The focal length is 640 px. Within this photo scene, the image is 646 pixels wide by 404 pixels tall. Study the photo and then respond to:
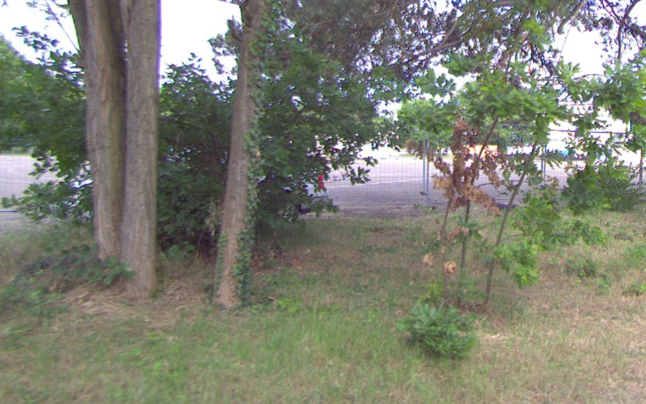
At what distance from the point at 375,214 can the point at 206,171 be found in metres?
6.21

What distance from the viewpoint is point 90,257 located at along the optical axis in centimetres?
596

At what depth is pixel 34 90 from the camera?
242 inches

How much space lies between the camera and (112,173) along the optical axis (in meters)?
5.70

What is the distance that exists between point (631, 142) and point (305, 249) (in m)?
4.54

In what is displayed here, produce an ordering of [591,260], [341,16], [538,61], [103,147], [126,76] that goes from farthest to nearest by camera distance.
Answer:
[538,61]
[341,16]
[591,260]
[103,147]
[126,76]

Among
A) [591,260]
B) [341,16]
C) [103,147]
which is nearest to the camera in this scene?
[103,147]

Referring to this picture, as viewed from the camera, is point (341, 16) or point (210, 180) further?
point (341, 16)

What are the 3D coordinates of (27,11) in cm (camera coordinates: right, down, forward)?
(-376, -241, 902)

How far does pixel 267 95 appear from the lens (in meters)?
6.54

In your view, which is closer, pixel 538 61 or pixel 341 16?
pixel 341 16

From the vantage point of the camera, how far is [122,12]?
17.3 ft

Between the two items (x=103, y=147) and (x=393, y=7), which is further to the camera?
(x=393, y=7)

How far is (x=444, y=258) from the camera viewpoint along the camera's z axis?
293 inches

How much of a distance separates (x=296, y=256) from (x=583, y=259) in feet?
10.8

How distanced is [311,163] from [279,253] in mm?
1495

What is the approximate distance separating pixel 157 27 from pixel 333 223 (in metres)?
5.84

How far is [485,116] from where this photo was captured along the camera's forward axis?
4.55 metres

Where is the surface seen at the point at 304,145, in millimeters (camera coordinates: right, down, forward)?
(-179, -589, 7023)

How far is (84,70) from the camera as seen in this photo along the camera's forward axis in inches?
222

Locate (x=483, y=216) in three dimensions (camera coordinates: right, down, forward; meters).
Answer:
(2.52, 0.23, 9.76)

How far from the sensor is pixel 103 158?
18.4 feet

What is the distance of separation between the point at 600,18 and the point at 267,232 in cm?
1200
